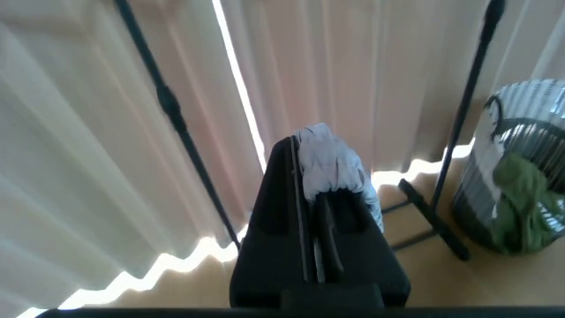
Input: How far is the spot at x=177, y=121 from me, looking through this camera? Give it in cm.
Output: 55.3 cm
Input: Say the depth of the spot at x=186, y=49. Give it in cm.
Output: 62.5 cm
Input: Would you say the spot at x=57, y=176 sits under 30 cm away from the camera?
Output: No
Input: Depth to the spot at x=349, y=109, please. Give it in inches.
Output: 34.6 in
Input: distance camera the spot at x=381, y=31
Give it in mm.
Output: 729 mm
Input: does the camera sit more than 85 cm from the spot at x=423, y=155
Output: Yes
